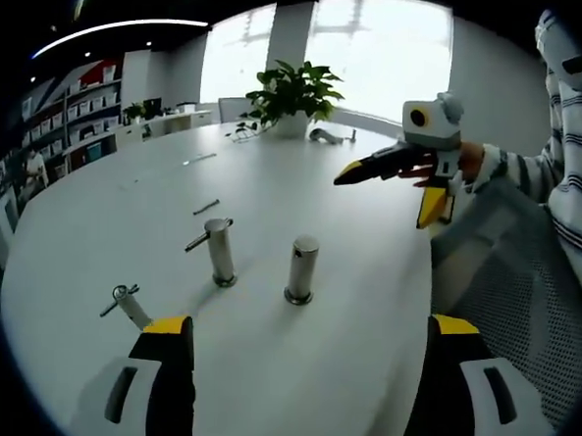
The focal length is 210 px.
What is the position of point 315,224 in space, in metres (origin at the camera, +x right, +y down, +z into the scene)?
(0.035, 0.010, 0.294)

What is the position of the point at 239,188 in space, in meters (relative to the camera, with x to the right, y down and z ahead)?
(-0.095, -0.055, 0.374)

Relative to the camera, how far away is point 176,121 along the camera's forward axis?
281.3cm

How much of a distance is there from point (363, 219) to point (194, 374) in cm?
30.5

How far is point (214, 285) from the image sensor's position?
187mm

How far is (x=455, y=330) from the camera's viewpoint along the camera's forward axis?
0.067 metres

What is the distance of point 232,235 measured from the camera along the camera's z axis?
256 millimetres

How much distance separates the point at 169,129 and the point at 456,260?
4042 millimetres

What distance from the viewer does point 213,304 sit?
16.9 centimetres

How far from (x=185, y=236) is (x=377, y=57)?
2.614 meters

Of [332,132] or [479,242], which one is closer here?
[479,242]

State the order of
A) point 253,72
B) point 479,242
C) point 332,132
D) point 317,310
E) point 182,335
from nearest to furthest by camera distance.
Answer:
point 182,335 < point 317,310 < point 479,242 < point 332,132 < point 253,72

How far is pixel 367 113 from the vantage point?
6.867 feet

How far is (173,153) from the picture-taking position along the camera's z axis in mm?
583

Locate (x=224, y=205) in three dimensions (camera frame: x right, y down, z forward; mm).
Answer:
(-107, -21, 320)

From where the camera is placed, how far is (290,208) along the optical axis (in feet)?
1.076

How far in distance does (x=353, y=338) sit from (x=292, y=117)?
2.752ft

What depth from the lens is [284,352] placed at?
0.451ft

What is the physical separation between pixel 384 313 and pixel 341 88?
260.0 cm

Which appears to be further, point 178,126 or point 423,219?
point 178,126

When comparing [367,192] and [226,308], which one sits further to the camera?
[367,192]

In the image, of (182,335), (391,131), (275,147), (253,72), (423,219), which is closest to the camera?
(182,335)

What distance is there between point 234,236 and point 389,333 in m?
0.207
